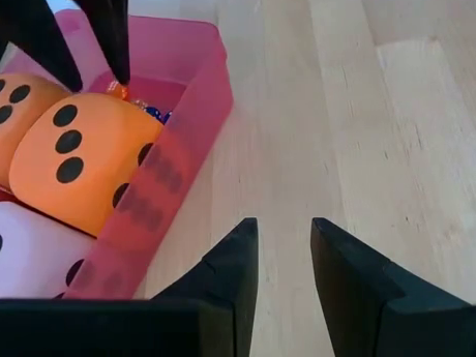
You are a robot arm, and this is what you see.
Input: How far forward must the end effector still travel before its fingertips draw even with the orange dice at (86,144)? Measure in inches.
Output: 3.6
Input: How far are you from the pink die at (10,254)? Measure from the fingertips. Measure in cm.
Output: 15.0
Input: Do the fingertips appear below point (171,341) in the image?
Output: no
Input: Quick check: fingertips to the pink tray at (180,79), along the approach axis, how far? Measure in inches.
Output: 8.8
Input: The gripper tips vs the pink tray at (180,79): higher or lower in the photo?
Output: lower
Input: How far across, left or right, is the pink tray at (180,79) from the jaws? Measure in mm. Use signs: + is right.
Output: -75
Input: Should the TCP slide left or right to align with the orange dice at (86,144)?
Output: left
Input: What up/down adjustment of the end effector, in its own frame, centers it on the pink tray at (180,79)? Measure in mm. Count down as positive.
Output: -32
